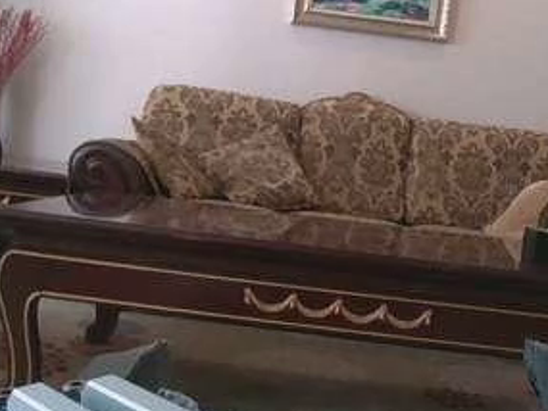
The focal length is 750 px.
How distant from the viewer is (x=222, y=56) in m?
3.858

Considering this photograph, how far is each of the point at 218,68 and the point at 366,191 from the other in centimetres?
102.2

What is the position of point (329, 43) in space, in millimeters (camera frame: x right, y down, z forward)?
(286, -832, 3818)

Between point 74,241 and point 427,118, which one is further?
point 427,118

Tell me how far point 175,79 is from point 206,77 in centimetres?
15.9

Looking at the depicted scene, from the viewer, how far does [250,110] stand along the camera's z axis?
3.570 m

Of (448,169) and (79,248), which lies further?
(448,169)

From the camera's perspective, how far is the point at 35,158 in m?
3.957

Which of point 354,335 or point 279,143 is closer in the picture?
point 354,335

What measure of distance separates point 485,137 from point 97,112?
1.960m

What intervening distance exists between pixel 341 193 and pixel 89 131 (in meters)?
1.349

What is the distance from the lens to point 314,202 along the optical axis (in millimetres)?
3445

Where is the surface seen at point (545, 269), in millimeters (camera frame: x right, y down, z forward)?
(669, 159, 1832)

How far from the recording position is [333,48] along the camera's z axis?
3.820 metres

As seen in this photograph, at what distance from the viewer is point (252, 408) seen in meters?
2.101

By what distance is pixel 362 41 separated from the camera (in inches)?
149.88

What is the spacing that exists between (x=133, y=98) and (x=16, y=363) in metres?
2.243

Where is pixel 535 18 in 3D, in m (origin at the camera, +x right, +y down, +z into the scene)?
(1.330, -0.956, 3.738)

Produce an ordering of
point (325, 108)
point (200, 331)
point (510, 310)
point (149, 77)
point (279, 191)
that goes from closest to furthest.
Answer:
1. point (510, 310)
2. point (200, 331)
3. point (279, 191)
4. point (325, 108)
5. point (149, 77)

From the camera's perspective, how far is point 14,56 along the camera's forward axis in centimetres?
380.5

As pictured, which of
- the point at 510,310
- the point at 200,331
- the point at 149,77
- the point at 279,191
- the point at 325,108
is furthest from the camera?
the point at 149,77

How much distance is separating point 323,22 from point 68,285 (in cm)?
238.2

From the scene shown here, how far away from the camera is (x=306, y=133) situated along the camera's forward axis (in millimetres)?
3578
